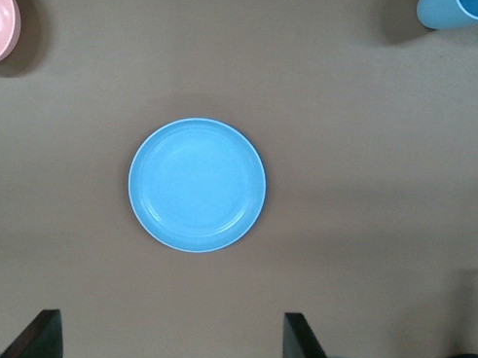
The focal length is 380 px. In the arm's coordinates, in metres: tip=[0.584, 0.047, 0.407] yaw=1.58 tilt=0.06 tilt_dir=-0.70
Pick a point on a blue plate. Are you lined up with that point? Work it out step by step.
Blue plate: pixel (197, 177)
Going straight down, the gripper lands at: (202, 180)
Error right in the image ≈ -0.007 m
Error up in the image ≈ 0.004 m
Image right, in the arm's axes = (cos(yaw), sin(yaw)) = (cos(1.58), sin(1.58)) = (-0.009, 1.000)
Image up, in the arm's axes = (-sin(yaw), cos(yaw)) = (-1.000, -0.009)
Move = error right × image right + error up × image up = -0.007 × (-0.009, 1.000) + 0.004 × (-1.000, -0.009) = (-0.004, -0.007) m
New position = tip + move = (0.584, 0.047) + (-0.004, -0.007) = (0.580, 0.040) m
Length of the move = √((-0.004)² + (-0.007)²) = 0.008 m
Lined up (within 0.02 m)? 0.008 < 0.02, so yes
